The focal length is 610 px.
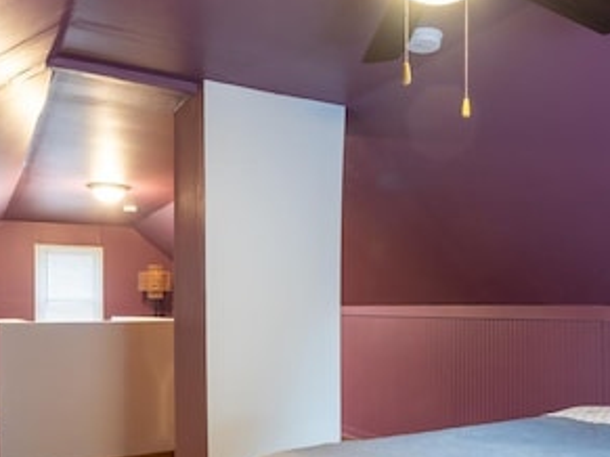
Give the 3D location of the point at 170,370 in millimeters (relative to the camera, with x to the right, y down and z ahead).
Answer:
(-1020, 1115, 4778)

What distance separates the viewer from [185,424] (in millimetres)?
3143

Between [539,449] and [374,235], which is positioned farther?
[374,235]

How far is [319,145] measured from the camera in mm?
3219

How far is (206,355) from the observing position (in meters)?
2.88

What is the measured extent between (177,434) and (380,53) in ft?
7.53

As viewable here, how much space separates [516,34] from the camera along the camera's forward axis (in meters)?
2.23

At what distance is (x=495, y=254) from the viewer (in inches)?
133

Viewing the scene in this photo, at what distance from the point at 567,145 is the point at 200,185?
5.48ft

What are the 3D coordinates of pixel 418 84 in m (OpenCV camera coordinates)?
(0.52, -0.63, 2.80)

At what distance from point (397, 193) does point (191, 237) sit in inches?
47.2

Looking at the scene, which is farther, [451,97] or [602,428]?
[451,97]

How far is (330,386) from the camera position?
311 centimetres

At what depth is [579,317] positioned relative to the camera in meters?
3.24

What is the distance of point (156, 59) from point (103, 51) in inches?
8.1

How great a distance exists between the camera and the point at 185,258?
127 inches

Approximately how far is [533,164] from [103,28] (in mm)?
1826

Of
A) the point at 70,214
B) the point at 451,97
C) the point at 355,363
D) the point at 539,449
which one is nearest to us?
the point at 539,449

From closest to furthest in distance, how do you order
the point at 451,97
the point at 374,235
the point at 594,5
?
the point at 594,5 < the point at 451,97 < the point at 374,235

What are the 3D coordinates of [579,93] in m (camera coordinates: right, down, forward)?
(1.04, -0.50, 2.28)

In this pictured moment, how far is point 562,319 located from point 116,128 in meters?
2.83

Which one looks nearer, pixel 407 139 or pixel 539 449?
pixel 539 449

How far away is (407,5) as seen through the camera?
5.72 ft
